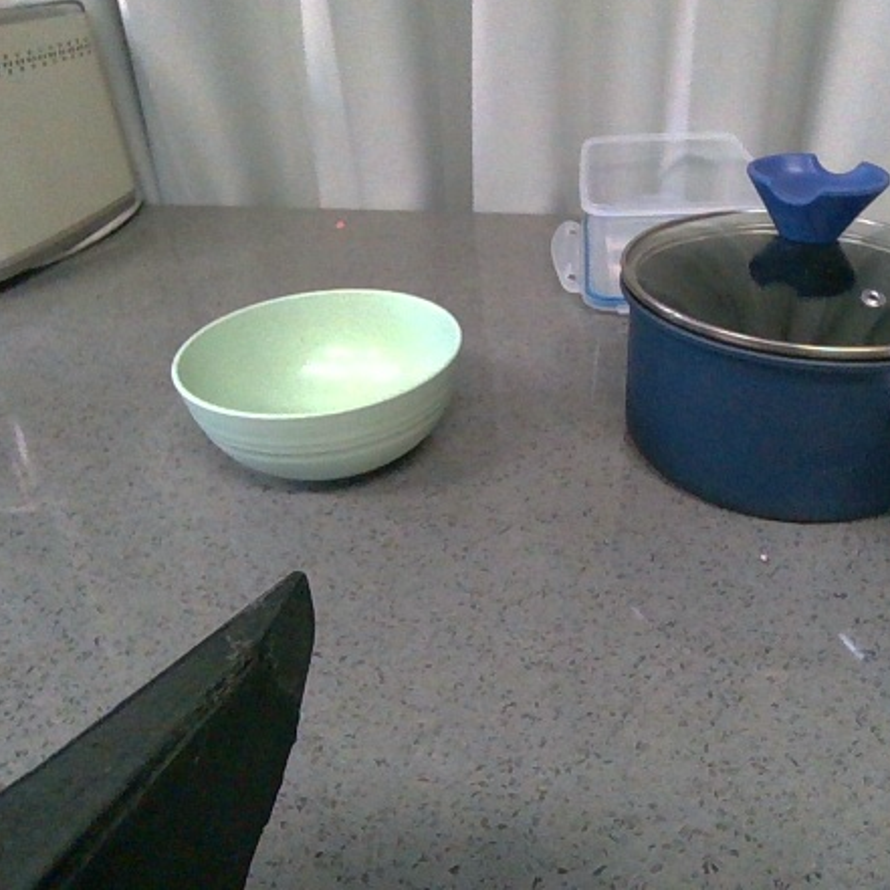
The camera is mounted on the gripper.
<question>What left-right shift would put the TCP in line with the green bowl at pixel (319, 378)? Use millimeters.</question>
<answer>139 mm left.</answer>
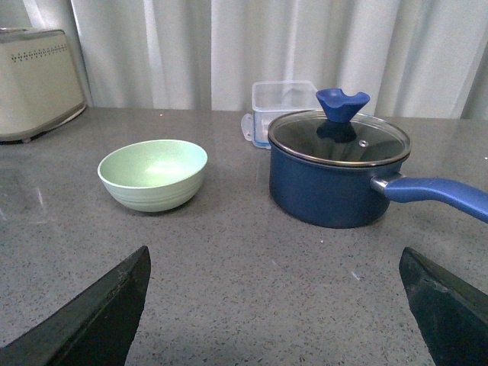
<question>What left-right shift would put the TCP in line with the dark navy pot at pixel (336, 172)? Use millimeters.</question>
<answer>86 mm right.</answer>
